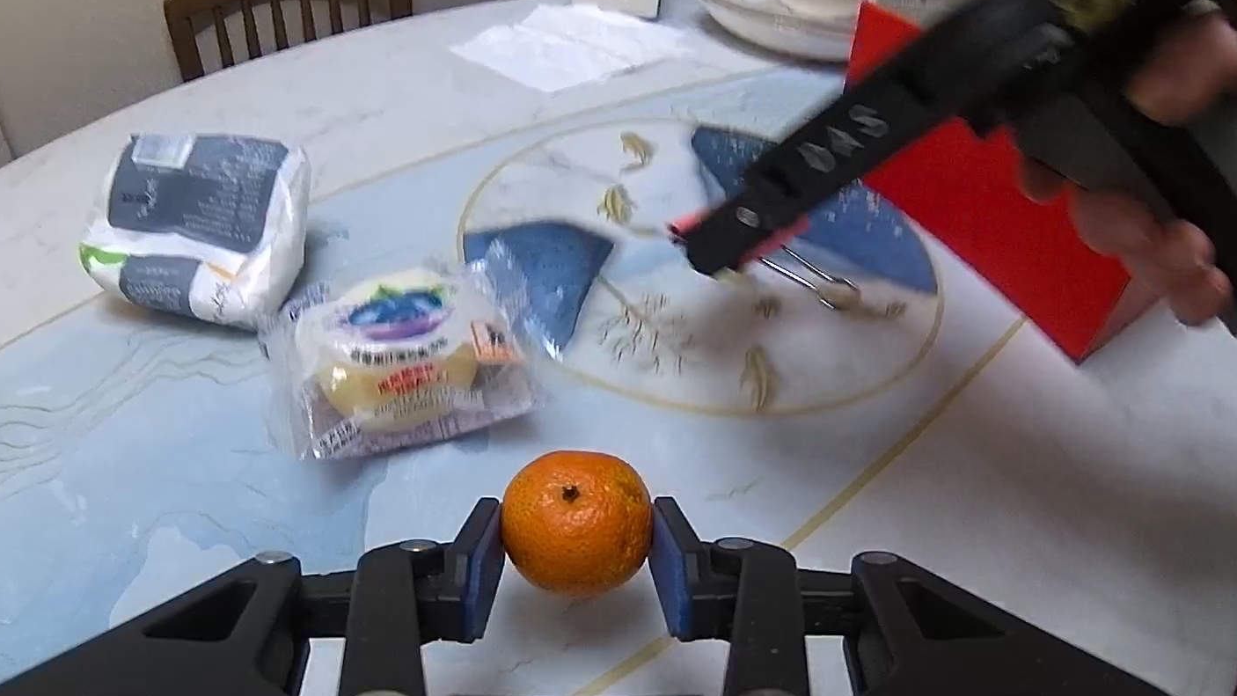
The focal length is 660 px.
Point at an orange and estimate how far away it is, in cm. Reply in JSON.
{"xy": [579, 532], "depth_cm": 13.5}
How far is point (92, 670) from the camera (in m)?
0.053
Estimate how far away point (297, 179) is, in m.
0.275
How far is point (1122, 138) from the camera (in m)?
0.111
